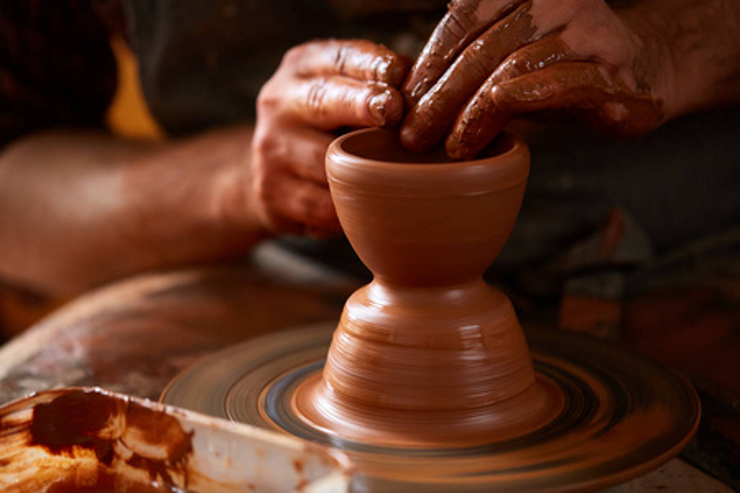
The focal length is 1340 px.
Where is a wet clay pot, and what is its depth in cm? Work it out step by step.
Position in the image: (426, 301)
Opposite edges: (426, 153), (433, 446)
Apparent size = sqrt((433 - 426)^2 + (446 - 153)^2) = 293 px
Actual size ≈ 14.0 cm
Distance = focal length * actual size / apparent size = 1340 * 14.0 / 293 = 64.0 cm
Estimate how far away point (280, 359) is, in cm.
74.0
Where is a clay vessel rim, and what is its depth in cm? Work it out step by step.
Position in the image: (430, 165)
Opposite edges: (328, 153), (527, 160)
Apparent size = sqrt((527 - 328)^2 + (160 - 153)^2) = 199 px
Actual size ≈ 9.5 cm
Distance = focal length * actual size / apparent size = 1340 * 9.5 / 199 = 64.0 cm
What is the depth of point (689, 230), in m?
0.925
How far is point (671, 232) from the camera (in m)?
0.921
